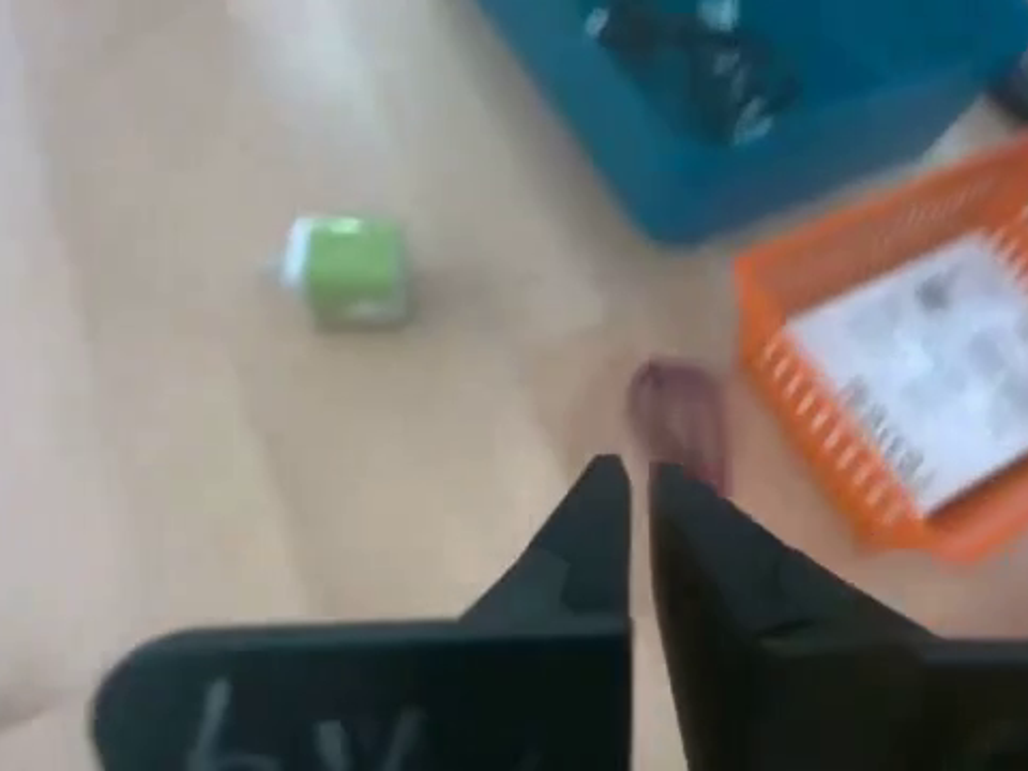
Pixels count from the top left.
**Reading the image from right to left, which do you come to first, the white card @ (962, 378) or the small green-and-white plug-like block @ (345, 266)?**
the white card

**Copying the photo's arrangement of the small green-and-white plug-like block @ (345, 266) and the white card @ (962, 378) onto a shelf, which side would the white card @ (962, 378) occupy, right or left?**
right

